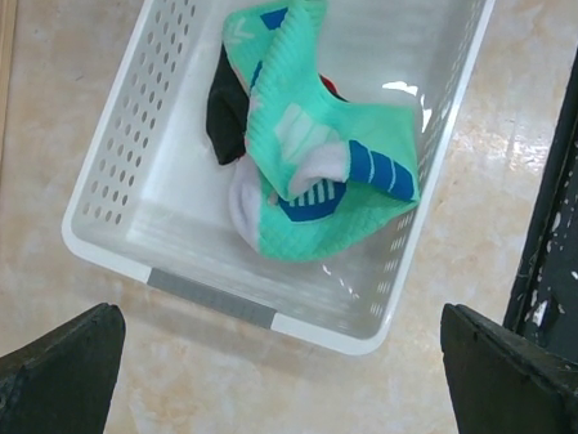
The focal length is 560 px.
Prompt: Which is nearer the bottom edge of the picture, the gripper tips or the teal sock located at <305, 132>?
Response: The gripper tips are closer to the bottom edge than the teal sock located at <305, 132>.

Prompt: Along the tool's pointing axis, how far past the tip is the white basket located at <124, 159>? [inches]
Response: Roughly 8.3 inches.

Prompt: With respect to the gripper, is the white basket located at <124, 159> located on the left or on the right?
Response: Left, I think.

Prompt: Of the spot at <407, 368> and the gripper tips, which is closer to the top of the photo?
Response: The gripper tips are nearer the top of the photo than the spot at <407, 368>.

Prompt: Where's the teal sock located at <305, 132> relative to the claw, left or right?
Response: My answer: right.

